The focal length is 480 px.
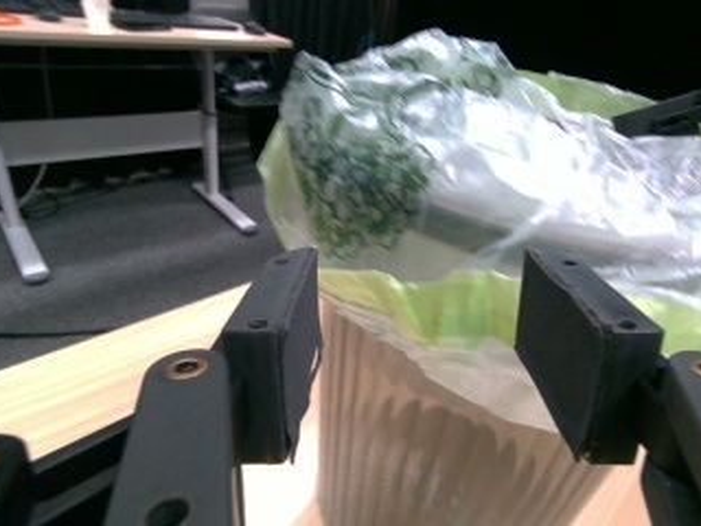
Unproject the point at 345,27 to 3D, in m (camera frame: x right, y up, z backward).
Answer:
(-0.024, 1.200, -2.423)

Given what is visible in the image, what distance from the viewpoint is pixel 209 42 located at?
1526 mm

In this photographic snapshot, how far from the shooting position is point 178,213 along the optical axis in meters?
2.05

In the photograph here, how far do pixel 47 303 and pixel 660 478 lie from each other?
168.8cm

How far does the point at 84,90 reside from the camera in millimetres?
1777

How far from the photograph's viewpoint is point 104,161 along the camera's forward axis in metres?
2.17

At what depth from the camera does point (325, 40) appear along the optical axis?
2419 mm

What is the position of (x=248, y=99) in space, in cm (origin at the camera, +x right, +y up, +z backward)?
(-45.4, 73.5, -217.3)

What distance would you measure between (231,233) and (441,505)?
6.013ft

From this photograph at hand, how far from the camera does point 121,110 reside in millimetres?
1878

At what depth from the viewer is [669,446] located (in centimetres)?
6.6

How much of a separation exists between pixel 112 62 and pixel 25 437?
1.78 meters

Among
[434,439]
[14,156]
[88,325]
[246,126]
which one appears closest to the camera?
[434,439]

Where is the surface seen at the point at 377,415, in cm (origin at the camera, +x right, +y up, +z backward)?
(1.3, -7.3, -22.7)

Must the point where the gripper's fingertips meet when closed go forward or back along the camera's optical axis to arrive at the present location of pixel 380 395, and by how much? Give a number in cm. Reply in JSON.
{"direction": "forward", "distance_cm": 10.8}

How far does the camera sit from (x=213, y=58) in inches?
83.77

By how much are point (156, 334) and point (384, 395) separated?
323 millimetres

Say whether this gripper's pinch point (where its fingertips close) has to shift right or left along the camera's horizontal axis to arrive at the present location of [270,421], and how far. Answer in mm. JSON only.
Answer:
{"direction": "left", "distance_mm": 30}

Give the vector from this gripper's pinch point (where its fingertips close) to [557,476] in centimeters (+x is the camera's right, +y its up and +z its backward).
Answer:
(7.8, -9.0, -9.8)

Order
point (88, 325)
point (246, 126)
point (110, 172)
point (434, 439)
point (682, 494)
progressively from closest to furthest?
point (682, 494) < point (434, 439) < point (88, 325) < point (110, 172) < point (246, 126)

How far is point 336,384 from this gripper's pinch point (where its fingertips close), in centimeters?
14.2

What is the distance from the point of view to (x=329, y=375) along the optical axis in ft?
0.81

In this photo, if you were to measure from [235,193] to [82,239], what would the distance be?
2.323 feet

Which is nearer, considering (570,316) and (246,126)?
(570,316)

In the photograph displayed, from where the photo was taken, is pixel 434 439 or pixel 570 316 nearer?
pixel 570 316

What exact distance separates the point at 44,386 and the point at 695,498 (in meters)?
0.46

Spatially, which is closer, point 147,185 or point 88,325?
point 88,325
